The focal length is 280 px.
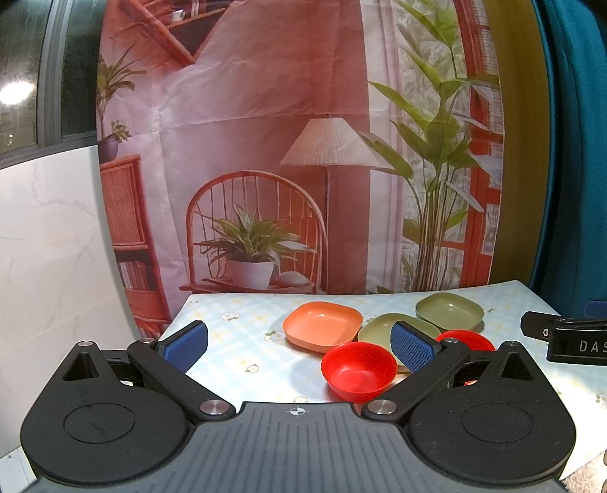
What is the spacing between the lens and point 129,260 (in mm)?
859

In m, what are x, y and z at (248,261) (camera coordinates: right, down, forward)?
(-0.141, 0.015, 0.807)

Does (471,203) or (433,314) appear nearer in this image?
(433,314)

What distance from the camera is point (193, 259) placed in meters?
0.83

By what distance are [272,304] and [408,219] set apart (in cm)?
41.4

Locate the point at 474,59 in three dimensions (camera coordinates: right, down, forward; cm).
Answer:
(47.4, -52.7, 50.8)

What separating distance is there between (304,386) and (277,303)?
0.29 m

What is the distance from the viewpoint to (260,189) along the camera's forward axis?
0.73 meters

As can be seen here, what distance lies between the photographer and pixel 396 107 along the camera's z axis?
1.980 feet

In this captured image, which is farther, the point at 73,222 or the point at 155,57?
the point at 73,222

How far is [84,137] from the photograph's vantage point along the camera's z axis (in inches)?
33.42

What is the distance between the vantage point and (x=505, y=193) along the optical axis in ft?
2.12

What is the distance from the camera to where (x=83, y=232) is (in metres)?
0.84

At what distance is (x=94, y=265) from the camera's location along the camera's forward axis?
899 mm

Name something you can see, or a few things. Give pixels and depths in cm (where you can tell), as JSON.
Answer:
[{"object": "white marble wall", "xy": [49, 247]}, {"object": "orange plate", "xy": [322, 324], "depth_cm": 58.8}]

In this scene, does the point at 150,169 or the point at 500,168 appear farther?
the point at 150,169

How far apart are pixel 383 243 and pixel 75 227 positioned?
1062 millimetres

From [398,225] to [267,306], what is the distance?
397 millimetres
